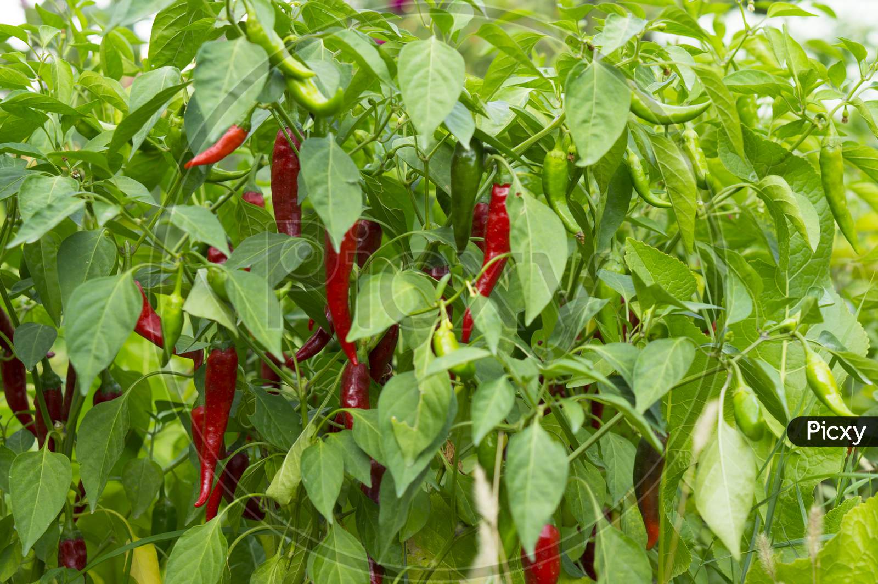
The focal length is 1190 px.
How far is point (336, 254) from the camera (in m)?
0.722
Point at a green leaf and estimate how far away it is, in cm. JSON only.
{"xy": [726, 487], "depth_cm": 66.7}
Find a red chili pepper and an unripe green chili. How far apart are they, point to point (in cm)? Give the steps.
Red chili pepper: at (216, 412), depth ≈ 77.2 cm
Unripe green chili: at (836, 184), depth ≈ 81.5 cm
Difference in the image plane ≈ 44.4 cm
Depth difference = 81.5 − 77.2 = 4.3 cm
Distance = √(difference in the image plane² + depth difference²) = √(44.4² + 4.3²) = 44.6 cm
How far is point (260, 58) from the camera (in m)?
0.643
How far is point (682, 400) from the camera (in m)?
0.804
